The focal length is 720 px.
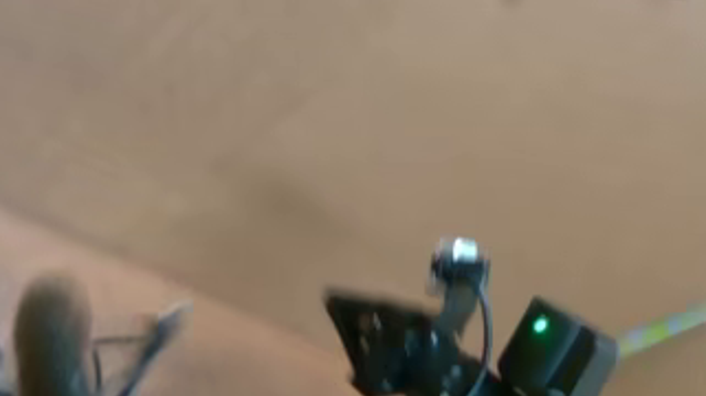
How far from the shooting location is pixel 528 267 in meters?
0.937

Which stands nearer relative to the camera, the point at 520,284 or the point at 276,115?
the point at 276,115

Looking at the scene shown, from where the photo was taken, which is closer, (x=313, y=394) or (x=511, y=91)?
(x=511, y=91)

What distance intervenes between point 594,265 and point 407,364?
52.1 cm

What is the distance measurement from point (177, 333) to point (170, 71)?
324 millimetres

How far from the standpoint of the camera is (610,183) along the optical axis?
2.703 ft

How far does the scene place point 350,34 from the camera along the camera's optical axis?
649 mm

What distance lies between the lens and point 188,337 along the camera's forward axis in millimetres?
849

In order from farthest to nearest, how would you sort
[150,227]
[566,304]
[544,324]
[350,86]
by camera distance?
[566,304]
[150,227]
[350,86]
[544,324]

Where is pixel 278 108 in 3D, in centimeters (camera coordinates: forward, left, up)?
(70.7, 7.1, 8.5)

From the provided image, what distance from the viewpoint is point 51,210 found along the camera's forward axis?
780mm

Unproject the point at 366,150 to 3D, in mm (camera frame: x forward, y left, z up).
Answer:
(756, -15, 48)

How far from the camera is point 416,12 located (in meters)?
0.639

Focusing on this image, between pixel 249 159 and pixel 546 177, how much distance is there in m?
0.331

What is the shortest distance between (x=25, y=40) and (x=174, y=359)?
1.219 feet

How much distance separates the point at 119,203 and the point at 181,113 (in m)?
0.148

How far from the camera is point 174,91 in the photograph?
0.682 meters

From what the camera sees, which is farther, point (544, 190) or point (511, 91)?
point (544, 190)

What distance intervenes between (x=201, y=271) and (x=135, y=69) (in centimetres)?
30.0

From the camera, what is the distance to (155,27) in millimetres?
630

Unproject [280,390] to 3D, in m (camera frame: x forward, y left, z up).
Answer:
(0.910, 0.092, -0.247)

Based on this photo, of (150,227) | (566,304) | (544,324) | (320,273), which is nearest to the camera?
(544,324)

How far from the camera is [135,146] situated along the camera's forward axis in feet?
2.381
